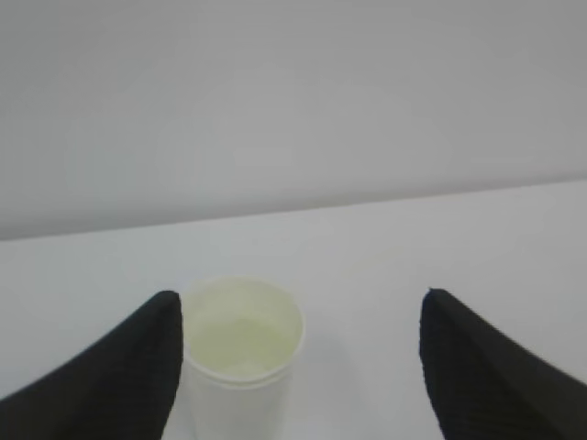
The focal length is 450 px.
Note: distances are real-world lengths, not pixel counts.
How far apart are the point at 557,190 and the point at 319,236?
0.328 m

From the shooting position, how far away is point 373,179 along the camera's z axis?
21.29 inches

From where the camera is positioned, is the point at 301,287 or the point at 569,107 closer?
the point at 301,287

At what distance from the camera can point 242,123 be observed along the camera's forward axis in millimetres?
462

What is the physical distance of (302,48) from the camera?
43.5 cm

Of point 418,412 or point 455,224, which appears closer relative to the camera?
point 418,412

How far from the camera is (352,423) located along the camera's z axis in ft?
0.933

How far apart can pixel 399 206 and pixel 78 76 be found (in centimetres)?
35.2

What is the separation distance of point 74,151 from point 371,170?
318mm

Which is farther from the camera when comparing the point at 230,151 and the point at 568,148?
the point at 568,148

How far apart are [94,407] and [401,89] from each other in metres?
0.465

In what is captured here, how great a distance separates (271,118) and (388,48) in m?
0.136

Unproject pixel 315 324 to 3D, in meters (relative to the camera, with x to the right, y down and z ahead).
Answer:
(0.017, 0.094, 0.353)

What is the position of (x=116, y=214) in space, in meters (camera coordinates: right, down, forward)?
(-0.190, 0.009, 0.485)

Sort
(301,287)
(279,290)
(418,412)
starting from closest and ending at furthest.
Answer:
1. (279,290)
2. (418,412)
3. (301,287)

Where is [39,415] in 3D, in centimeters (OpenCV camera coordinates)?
(-3.7, 3.0, 6.6)

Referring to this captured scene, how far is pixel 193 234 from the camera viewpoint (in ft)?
1.471

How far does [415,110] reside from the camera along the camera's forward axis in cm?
50.2

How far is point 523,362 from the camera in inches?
3.16

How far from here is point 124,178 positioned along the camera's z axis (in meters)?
0.466

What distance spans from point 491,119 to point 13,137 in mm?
505

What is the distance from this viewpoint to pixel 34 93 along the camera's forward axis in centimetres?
40.3

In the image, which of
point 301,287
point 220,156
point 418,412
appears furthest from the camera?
point 220,156
